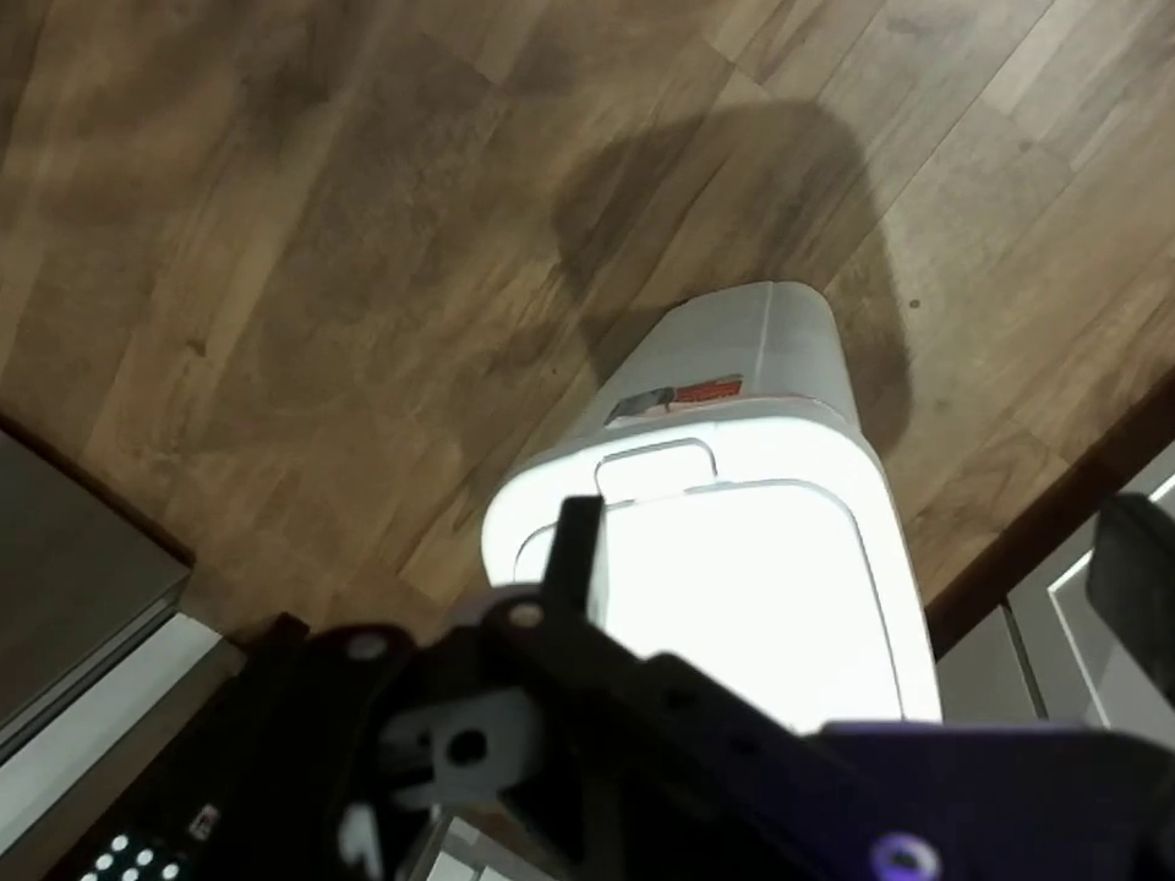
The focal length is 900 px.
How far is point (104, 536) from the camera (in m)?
1.368
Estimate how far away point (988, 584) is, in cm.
128.7
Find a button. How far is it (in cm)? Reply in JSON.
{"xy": [655, 470], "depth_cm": 63.3}
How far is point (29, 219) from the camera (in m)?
1.250
